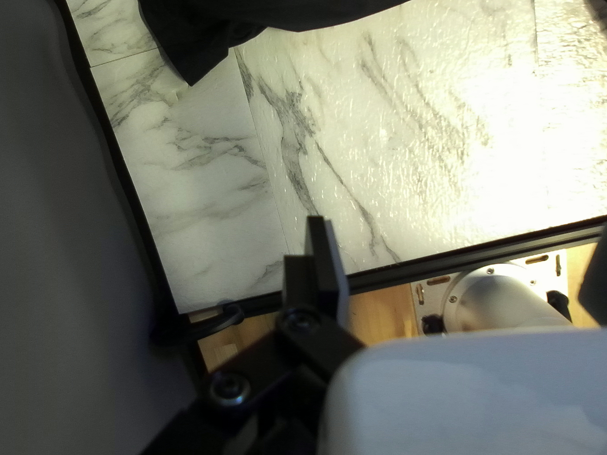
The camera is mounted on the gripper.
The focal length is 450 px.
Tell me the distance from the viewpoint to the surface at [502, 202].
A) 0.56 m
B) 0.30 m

A

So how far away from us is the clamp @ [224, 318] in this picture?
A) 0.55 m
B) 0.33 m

A

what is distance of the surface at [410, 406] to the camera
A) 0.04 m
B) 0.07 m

B

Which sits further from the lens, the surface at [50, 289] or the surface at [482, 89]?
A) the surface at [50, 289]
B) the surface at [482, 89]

B

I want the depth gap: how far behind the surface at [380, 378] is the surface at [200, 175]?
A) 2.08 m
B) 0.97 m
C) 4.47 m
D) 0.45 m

D

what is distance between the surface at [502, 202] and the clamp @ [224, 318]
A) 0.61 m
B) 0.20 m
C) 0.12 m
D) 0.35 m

D

